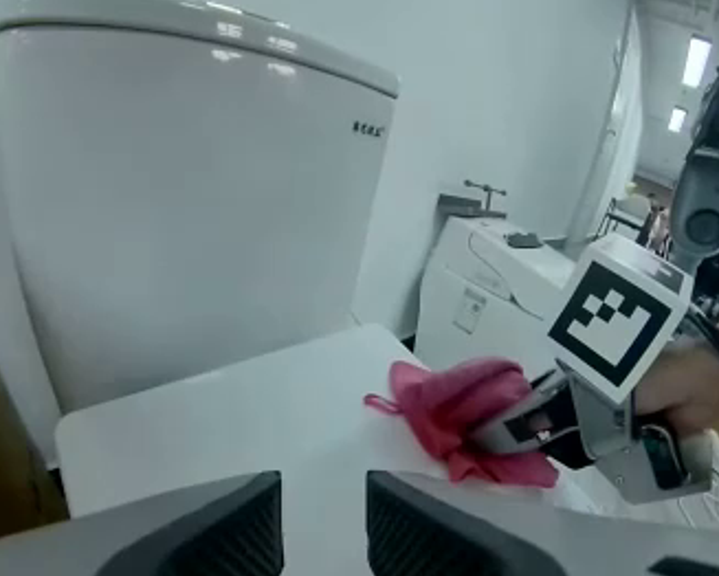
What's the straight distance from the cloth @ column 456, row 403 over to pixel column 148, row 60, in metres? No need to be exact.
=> ~0.34 m
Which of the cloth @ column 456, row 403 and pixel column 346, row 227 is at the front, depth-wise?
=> The cloth @ column 456, row 403
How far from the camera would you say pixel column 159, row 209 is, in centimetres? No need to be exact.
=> ~22 cm
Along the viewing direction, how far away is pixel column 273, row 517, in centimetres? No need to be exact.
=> ~9 cm
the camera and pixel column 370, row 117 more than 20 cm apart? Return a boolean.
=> True
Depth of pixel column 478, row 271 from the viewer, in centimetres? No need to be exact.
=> ~79 cm
